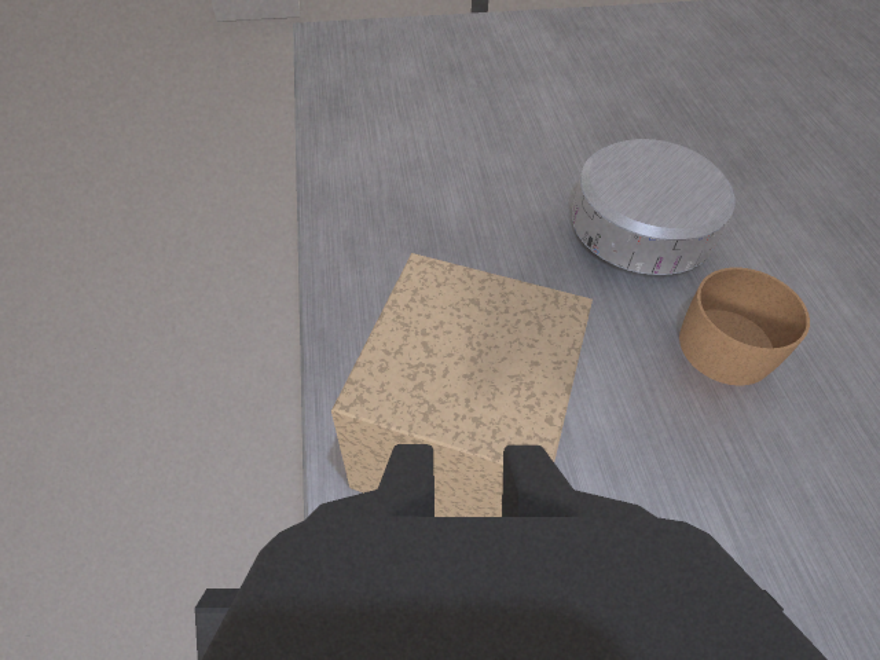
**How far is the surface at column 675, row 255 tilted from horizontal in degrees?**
90

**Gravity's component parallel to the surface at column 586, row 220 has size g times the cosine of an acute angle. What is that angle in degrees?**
0

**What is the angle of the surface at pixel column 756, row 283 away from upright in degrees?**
1

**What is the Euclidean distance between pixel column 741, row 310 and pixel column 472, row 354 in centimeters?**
17.6

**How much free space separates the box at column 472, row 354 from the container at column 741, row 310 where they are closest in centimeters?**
6.6

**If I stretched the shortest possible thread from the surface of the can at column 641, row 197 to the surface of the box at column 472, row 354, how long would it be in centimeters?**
8.8

